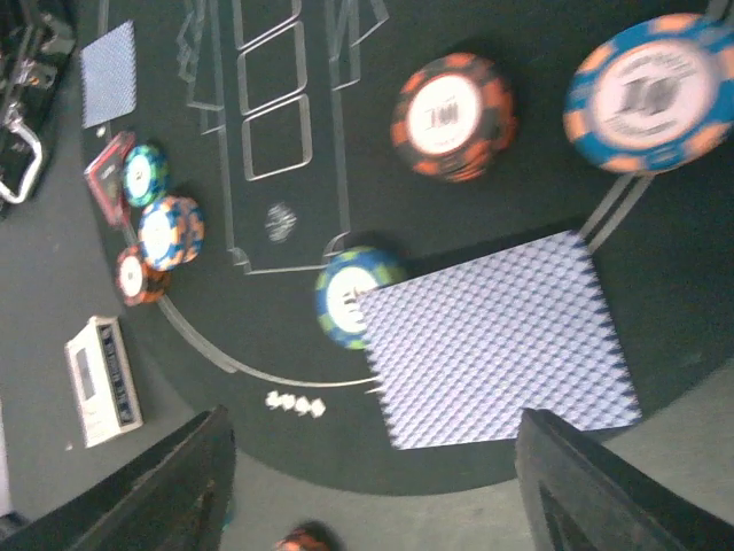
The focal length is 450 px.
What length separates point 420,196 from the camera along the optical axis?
0.585ft

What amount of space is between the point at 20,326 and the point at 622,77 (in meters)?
0.636

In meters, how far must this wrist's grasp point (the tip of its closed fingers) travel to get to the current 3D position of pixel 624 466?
0.047

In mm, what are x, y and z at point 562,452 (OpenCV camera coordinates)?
(33, 29, 73)

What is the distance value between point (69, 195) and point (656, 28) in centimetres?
45.1

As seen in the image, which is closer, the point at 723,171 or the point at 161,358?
the point at 723,171

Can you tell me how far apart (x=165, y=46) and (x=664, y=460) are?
1.105ft

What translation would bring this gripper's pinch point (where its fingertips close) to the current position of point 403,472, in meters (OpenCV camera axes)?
(0.015, 0.050, 0.096)

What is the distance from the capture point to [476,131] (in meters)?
0.148

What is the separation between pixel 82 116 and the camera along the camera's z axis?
375 mm

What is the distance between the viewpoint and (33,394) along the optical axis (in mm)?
507

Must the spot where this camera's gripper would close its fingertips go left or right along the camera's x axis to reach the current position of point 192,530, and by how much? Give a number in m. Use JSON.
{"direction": "left", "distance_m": 0.033}

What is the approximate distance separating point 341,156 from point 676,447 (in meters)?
0.163

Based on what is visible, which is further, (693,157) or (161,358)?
(161,358)

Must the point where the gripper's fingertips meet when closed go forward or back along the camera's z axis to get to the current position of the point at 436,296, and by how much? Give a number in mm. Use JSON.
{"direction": "forward", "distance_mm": 71}

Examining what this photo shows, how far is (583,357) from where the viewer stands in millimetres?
142

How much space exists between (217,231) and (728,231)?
23.4 centimetres

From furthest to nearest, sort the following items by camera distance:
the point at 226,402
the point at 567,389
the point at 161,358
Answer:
1. the point at 161,358
2. the point at 226,402
3. the point at 567,389

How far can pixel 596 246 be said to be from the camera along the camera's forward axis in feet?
0.460

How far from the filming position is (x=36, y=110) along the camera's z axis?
420 millimetres

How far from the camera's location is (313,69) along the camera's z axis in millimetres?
210

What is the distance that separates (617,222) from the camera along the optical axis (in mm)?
136

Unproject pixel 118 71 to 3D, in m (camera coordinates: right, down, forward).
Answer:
(-0.180, -0.152, 0.328)

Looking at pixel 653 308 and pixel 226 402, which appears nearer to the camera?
pixel 653 308

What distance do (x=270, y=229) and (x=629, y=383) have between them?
0.173m

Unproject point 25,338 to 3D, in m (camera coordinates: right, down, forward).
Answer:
(-0.390, 0.071, 0.514)

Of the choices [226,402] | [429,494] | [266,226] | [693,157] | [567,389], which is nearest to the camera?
[693,157]
